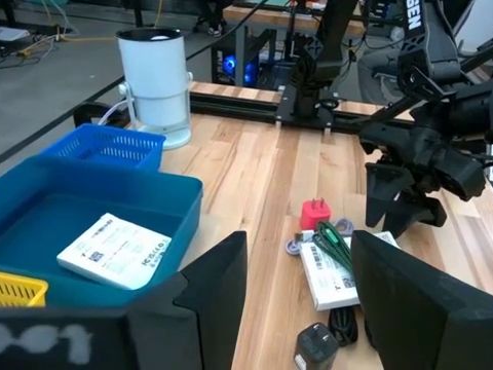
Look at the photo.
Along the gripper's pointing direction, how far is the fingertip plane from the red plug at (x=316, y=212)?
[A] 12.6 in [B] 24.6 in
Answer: [A] 12.6 in
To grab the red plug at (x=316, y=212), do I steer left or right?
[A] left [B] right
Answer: [B] right
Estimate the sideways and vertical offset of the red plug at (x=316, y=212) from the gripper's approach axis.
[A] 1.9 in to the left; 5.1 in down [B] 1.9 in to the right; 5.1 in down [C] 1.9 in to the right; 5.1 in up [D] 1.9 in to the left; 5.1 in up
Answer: [B] 1.9 in to the right; 5.1 in down
